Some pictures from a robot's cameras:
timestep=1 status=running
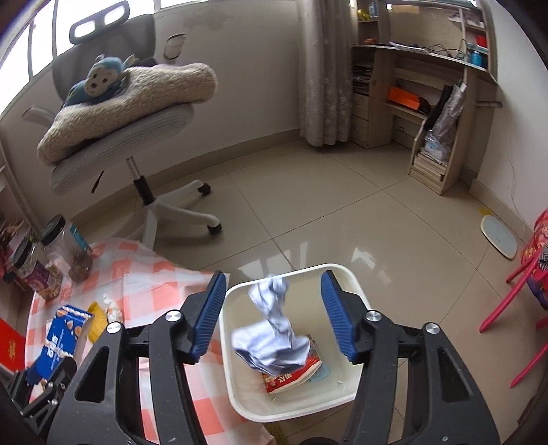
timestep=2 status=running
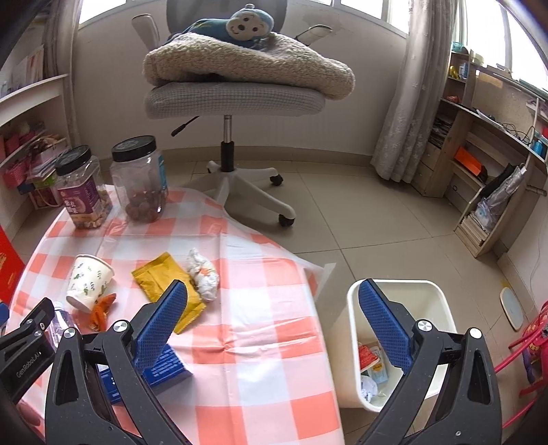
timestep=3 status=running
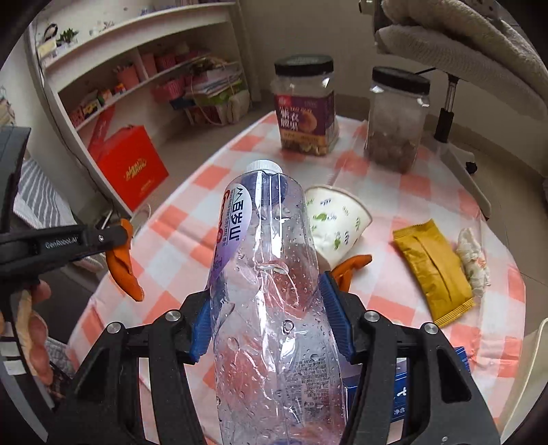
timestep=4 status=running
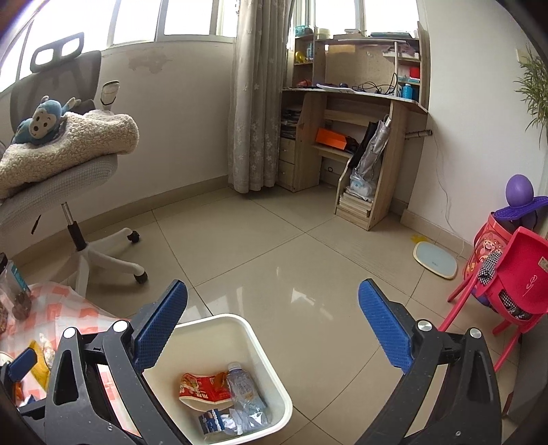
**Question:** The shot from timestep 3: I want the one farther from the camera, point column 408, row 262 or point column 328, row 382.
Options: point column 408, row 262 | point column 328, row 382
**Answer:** point column 408, row 262

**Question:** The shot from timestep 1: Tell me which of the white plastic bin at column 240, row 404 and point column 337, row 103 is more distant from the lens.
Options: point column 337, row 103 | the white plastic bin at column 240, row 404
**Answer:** point column 337, row 103

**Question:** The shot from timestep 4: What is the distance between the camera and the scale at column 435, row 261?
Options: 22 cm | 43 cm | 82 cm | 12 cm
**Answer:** 82 cm

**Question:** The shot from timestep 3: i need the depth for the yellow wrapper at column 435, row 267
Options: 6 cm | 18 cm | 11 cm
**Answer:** 18 cm

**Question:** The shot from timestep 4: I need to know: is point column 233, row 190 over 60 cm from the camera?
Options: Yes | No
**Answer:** Yes

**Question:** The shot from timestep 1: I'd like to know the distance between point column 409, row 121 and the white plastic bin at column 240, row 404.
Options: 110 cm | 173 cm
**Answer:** 173 cm

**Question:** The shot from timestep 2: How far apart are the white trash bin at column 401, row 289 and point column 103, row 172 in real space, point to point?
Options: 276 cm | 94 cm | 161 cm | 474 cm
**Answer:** 161 cm

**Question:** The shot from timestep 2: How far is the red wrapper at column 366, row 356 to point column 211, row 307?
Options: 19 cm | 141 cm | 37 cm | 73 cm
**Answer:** 37 cm

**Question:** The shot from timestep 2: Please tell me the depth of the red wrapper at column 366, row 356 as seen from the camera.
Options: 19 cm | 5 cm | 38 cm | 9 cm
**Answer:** 38 cm

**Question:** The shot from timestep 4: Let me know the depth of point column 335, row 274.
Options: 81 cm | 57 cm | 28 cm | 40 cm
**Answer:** 81 cm

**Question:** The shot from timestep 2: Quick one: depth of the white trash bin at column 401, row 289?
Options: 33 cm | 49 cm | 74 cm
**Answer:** 33 cm

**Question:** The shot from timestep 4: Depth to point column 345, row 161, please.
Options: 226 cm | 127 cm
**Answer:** 127 cm

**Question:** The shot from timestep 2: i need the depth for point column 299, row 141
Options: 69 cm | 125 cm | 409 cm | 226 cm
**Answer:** 125 cm

